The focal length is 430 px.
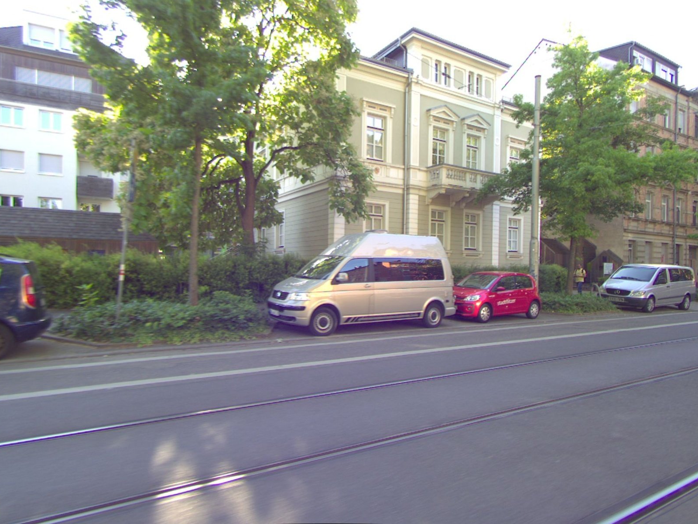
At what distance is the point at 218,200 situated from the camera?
19.4 metres

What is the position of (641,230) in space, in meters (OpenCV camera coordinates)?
(21.13, -2.19, 31.99)

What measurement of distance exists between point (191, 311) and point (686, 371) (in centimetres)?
852

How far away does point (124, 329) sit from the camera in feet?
26.8

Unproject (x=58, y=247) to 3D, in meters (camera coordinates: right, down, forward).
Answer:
(-8.11, -0.39, 11.66)

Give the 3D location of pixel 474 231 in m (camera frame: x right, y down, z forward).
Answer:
(6.46, -1.51, 22.42)

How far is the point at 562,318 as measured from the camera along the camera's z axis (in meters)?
13.5

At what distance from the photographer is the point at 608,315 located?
1490 centimetres

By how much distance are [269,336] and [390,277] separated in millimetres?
3456

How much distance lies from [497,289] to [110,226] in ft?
40.9

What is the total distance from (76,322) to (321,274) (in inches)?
201

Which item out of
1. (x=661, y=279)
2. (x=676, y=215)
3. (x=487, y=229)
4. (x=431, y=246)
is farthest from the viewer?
(x=676, y=215)

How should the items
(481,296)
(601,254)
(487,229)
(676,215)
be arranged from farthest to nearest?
1. (676,215)
2. (601,254)
3. (487,229)
4. (481,296)

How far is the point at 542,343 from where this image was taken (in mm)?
8594

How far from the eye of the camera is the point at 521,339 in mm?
9013

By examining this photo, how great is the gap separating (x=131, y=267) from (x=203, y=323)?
508 cm

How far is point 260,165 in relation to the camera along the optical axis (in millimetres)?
16003

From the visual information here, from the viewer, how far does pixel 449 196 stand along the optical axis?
21086 millimetres

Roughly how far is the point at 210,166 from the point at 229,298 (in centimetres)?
900

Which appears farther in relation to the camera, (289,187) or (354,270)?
(289,187)

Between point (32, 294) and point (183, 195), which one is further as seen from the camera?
point (183, 195)

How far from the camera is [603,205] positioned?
2752 centimetres

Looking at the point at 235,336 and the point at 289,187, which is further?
the point at 289,187
